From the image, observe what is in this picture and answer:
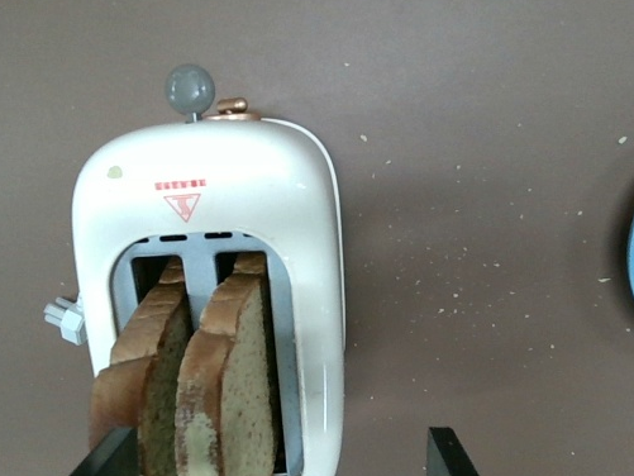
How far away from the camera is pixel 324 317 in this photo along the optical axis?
238 mm

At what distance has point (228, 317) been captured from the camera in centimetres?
20.3

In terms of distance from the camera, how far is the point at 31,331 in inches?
16.44

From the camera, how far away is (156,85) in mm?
374

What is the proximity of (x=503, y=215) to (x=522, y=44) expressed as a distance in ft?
0.415

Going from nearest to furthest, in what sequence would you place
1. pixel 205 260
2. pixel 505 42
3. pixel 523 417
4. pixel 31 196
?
pixel 205 260, pixel 505 42, pixel 31 196, pixel 523 417

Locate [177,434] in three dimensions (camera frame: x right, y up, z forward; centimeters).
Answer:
(-5.1, -7.2, 17.5)

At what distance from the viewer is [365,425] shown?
0.429 m

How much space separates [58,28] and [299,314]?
297 mm

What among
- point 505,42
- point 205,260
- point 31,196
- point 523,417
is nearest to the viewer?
point 205,260

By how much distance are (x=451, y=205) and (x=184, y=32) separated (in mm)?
241

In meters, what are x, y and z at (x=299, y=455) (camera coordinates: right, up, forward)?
(-0.010, -0.116, 0.258)

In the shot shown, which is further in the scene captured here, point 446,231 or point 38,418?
point 38,418

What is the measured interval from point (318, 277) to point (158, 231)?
0.078 meters

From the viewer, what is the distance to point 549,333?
1.331ft

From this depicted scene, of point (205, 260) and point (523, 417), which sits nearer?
point (205, 260)

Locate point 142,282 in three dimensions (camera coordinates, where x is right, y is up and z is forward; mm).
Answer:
(-88, -23, 246)

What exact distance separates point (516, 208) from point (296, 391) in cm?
23.9

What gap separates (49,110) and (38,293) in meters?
0.151

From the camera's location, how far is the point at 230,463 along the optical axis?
0.184 m

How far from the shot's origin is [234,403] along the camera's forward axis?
0.194 meters

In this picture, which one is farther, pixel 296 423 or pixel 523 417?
pixel 523 417

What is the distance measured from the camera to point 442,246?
0.393 metres
